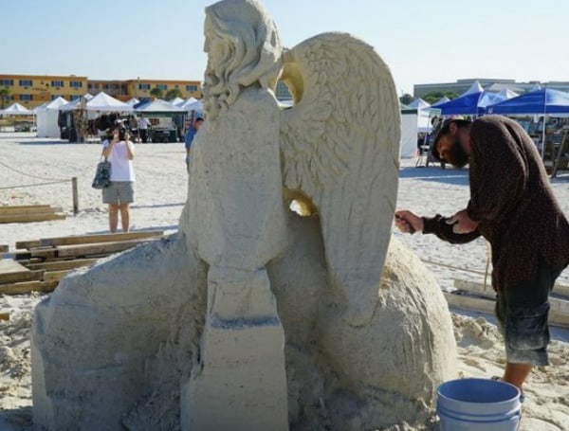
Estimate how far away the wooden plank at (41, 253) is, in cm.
684.0
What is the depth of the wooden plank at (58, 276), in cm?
625.0
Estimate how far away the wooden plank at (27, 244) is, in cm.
725.8
